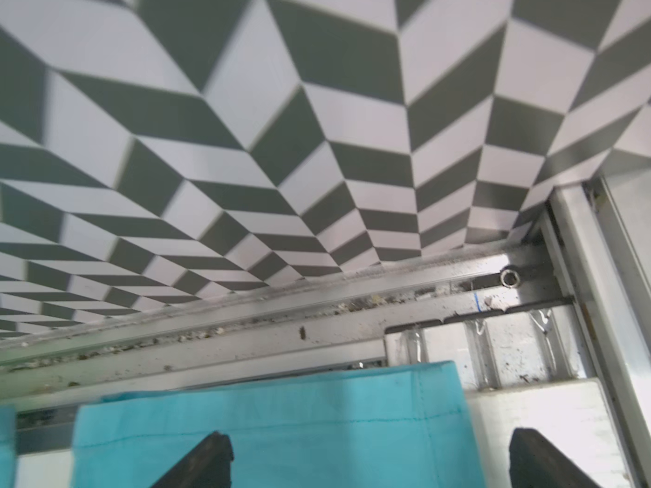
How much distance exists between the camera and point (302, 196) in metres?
0.129

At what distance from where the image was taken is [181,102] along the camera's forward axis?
0.089m

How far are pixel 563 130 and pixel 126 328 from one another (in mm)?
274

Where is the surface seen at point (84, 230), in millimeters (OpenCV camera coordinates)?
(-102, -5, 139)

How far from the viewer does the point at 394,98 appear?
0.299ft

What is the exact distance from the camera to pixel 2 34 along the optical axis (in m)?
0.072

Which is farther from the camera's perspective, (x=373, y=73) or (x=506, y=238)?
(x=506, y=238)

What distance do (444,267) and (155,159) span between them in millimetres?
151

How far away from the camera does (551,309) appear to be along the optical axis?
13.7 cm

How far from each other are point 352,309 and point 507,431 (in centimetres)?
9.9

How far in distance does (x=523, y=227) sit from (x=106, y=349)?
0.287 meters

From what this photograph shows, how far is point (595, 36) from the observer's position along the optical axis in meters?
0.079

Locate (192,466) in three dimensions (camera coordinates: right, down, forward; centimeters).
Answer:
(-3.2, 5.0, 7.5)

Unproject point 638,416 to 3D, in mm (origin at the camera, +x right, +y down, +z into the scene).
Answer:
(113, 58, 103)

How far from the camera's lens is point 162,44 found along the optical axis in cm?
7.5

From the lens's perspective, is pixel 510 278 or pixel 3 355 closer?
pixel 510 278

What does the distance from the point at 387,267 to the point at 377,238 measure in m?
0.033

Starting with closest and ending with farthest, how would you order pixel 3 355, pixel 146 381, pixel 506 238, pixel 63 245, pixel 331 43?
pixel 331 43, pixel 63 245, pixel 506 238, pixel 146 381, pixel 3 355

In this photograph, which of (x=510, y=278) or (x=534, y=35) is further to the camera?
(x=510, y=278)

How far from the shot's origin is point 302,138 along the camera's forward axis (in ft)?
0.335

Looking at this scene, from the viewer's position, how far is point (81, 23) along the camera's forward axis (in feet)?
0.234

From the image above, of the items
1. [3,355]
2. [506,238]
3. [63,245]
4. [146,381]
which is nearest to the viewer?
[63,245]

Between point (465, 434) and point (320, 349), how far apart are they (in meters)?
0.086
